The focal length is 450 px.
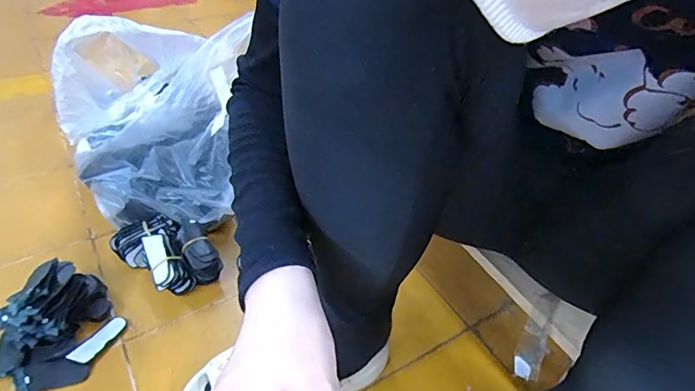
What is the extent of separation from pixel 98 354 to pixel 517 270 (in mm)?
515

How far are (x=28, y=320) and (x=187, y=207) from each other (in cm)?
23.5

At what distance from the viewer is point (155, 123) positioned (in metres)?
0.654

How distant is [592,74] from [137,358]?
21.66 inches

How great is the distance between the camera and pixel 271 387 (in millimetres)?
209

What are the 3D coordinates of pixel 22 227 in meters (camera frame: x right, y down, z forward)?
(-0.497, 0.048, 0.686)

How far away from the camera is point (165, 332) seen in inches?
22.41

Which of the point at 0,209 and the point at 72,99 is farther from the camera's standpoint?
the point at 0,209

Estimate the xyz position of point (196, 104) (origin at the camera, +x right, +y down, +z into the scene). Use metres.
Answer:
(-0.224, -0.134, 0.662)

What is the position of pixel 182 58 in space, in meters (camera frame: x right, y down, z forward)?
(-0.236, -0.196, 0.643)

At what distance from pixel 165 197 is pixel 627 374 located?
23.62 inches

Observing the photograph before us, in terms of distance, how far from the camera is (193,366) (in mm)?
538

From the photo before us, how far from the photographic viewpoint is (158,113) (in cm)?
64.6

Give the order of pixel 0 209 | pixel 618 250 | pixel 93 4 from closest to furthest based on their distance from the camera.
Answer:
pixel 618 250
pixel 0 209
pixel 93 4

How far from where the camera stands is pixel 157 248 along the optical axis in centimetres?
59.7

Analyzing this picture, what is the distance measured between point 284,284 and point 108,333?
41.8 centimetres

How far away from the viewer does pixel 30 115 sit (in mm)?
968

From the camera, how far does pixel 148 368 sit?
528 millimetres

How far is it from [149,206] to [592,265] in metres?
0.574

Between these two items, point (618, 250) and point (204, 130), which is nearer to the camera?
point (618, 250)

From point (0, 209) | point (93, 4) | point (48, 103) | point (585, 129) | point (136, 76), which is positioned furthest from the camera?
point (93, 4)

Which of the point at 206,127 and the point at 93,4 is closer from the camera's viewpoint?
the point at 206,127

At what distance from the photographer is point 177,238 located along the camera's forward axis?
619mm
